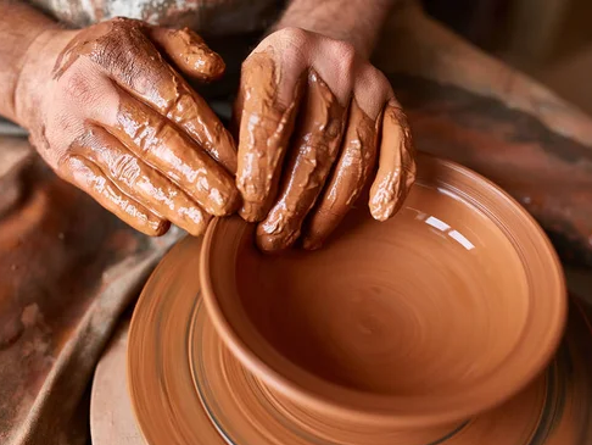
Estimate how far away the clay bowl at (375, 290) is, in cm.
58.6
